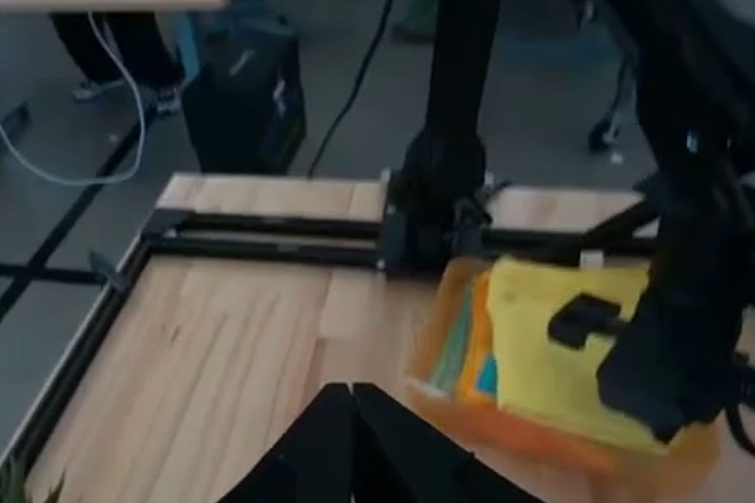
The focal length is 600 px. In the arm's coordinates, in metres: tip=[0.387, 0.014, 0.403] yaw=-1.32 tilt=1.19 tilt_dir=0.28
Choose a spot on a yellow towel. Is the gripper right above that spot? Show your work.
Yellow towel: pixel (548, 390)
Spot straight below the gripper: below the picture
Gap right in the picture ~ 0.167 m
Gap up in the picture ~ 0.258 m
Picture right, in the arm's axes = (cos(yaw), sin(yaw)) = (cos(-1.32), sin(-1.32)) = (0.248, -0.969)
Picture up, in the arm's axes = (-sin(yaw), cos(yaw)) = (0.969, 0.248)
Move = gap right * picture right + gap up * picture up = 0.167 * (0.248, -0.969) + 0.258 * (0.969, 0.248) = (0.291, -0.098) m
Target = tip + move = (0.387, 0.014) + (0.291, -0.098) = (0.678, -0.084) m
Distance to move = sqrt(0.291**2 + (-0.098)**2) = 0.307 m
Lined up (within 0.02 m)? 0.307 >= 0.02, so no
